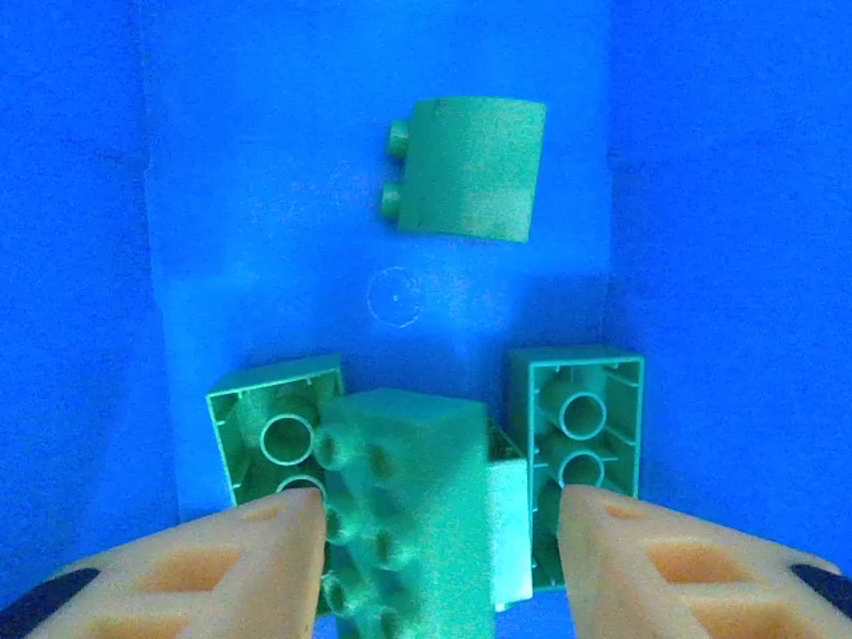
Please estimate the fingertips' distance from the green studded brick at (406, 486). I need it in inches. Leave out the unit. 0.3
